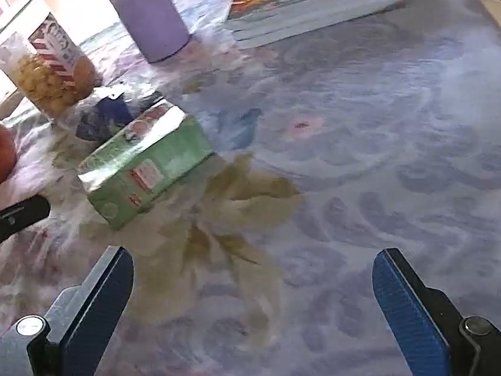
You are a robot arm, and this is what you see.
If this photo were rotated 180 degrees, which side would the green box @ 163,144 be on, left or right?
Right.

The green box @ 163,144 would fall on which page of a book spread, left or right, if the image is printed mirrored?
Right.

